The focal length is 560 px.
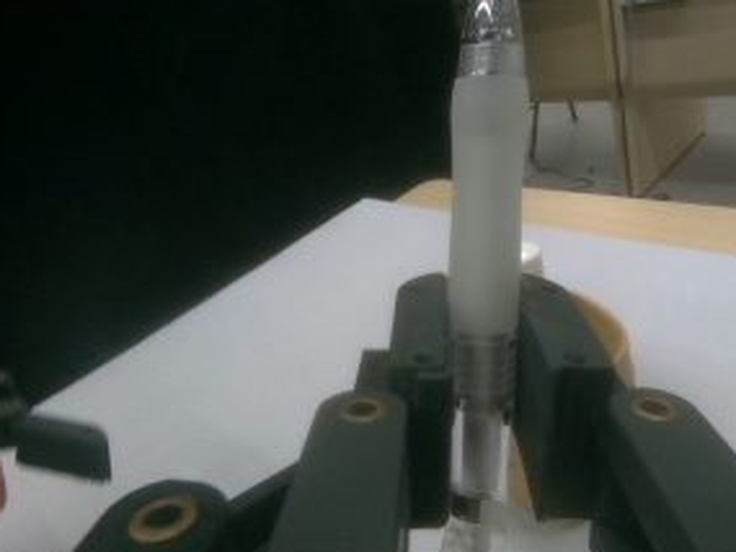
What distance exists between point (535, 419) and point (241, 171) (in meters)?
1.030

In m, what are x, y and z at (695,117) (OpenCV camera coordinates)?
(1.190, -0.578, 1.919)

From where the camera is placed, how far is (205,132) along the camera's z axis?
39.52 inches

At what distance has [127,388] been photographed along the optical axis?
455mm

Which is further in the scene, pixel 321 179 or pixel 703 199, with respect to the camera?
pixel 703 199

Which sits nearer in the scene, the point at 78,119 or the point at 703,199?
the point at 78,119

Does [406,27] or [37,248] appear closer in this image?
[37,248]

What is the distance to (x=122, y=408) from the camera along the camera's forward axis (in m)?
0.432

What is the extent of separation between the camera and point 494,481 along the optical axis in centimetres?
8.7

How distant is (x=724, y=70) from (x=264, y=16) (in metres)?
1.190

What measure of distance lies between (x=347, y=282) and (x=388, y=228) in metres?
0.092

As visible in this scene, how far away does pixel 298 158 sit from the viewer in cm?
113.1

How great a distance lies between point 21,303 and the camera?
2.845 ft

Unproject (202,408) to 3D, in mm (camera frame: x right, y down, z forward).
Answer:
(-112, 92, 399)

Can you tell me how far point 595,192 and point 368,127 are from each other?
0.979m

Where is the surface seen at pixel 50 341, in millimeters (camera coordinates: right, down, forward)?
(-474, 100, 896)

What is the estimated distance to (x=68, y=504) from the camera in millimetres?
360

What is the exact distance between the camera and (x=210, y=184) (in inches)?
40.05

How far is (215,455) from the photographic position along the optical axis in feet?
1.157

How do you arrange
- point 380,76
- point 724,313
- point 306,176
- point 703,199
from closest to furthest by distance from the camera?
point 724,313, point 306,176, point 380,76, point 703,199

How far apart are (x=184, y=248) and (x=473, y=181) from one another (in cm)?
97.3

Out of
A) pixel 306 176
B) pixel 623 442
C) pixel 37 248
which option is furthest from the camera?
pixel 306 176

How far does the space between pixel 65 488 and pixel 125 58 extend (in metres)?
0.743
